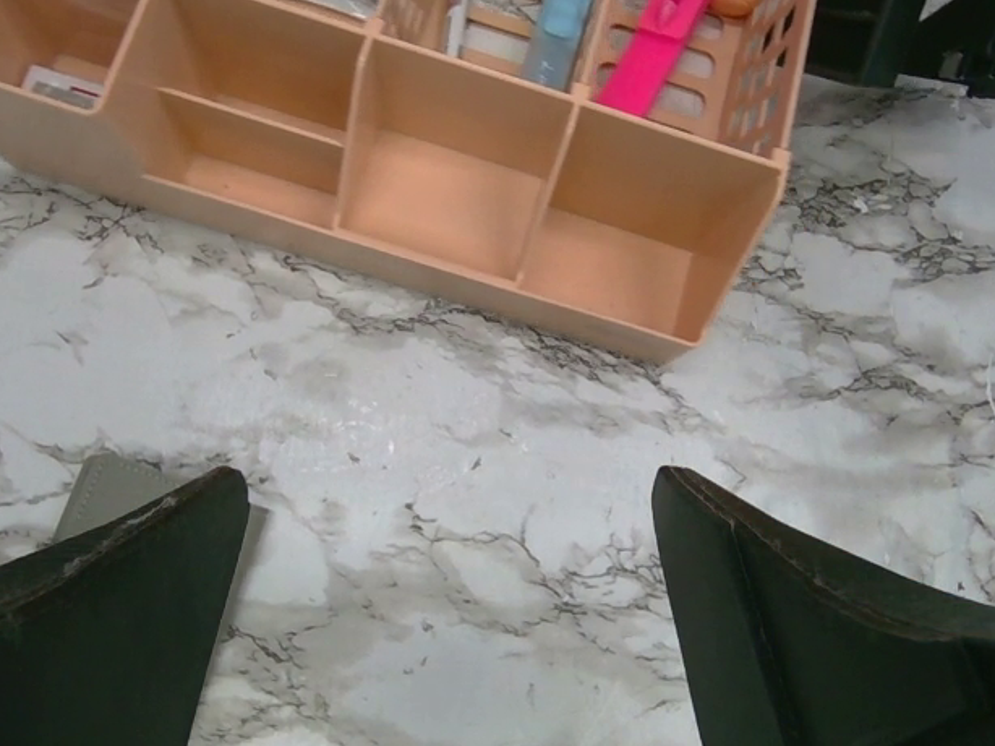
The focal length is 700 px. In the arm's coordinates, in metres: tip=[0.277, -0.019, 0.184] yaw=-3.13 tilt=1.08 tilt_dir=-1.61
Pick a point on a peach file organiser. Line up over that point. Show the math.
Peach file organiser: at (462, 216)
Where the gripper would land: (433, 513)
Error right in the image ≈ 0.012 m
Error up in the image ≈ 0.140 m
Image right, in the arm's axes = (cos(yaw), sin(yaw)) = (cos(-3.13), sin(-3.13)) = (-1.000, -0.012)
Image up, in the arm's axes = (-sin(yaw), cos(yaw)) = (0.012, -1.000)
Move = error right × image right + error up × image up = 0.012 × (-1.000, -0.012) + 0.140 × (0.012, -1.000) = (-0.010, -0.140) m
New position = tip + move = (0.277, -0.019) + (-0.010, -0.140) = (0.267, -0.159) m
Distance to move = √((-0.010)² + (-0.140)²) = 0.140 m
Lined up to begin with (within 0.02 m)? 0.140 ≥ 0.02, so no
